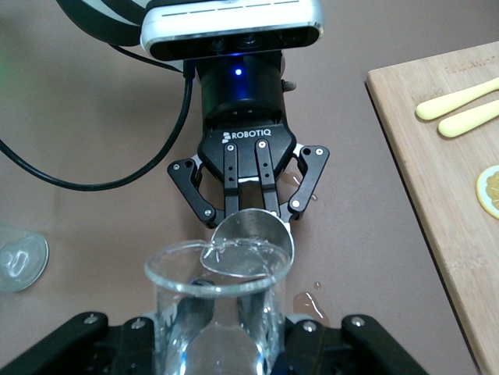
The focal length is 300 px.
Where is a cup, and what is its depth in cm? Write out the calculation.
Position in the image: (23, 248)
Edges: (24, 229), (24, 288)
Size in the image = 288 - 229 = 59 px
True size ≈ 6.6 cm
Distance from the camera = focal length · true size / size in the image = 300 · 6.6 / 59 = 33.6 cm
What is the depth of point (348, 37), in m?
0.407
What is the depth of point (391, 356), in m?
0.087
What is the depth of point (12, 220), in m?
0.375
